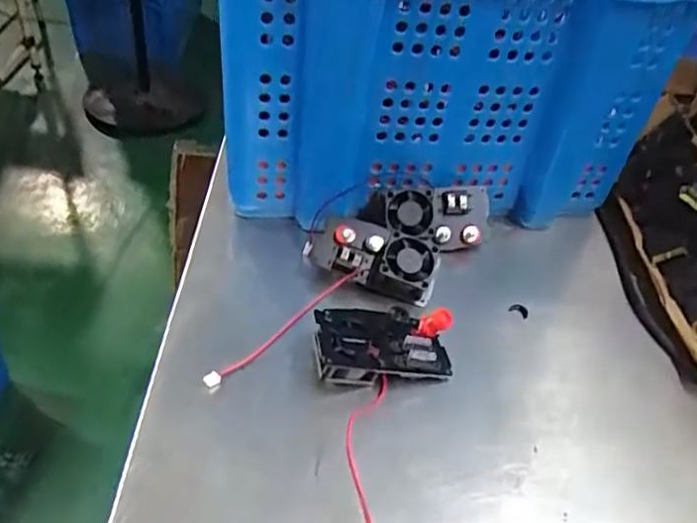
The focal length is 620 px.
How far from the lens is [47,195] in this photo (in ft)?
5.48

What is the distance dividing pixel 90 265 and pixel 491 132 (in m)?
1.34

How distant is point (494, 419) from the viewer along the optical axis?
15.68 inches

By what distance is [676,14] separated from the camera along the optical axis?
1.259 feet

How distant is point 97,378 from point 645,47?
123.3cm

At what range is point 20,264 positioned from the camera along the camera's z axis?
1631 mm

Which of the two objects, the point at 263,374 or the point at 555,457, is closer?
the point at 555,457

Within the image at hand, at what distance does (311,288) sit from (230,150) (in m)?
0.14

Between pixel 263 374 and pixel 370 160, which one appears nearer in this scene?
pixel 263 374

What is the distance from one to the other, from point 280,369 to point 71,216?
1368 mm

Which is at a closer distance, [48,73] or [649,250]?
[649,250]

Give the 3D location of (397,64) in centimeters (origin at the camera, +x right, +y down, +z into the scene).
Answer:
(3.5, -14.0, 44.0)

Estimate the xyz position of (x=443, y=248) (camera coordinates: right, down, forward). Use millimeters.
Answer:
(79, -11, 514)

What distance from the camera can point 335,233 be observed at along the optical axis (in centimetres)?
48.3

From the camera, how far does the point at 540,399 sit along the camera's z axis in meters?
0.41

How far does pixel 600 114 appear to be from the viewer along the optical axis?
0.47 m

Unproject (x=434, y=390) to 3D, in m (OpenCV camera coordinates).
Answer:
(0.058, 0.087, 0.417)

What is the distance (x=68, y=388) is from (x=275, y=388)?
105.7cm

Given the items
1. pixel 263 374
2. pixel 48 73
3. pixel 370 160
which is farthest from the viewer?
pixel 48 73

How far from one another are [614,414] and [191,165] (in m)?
0.79

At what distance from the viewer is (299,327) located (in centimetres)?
43.8

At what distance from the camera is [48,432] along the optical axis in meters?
1.24

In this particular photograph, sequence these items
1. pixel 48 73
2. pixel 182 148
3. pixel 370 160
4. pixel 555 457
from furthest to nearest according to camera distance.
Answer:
pixel 48 73, pixel 182 148, pixel 370 160, pixel 555 457
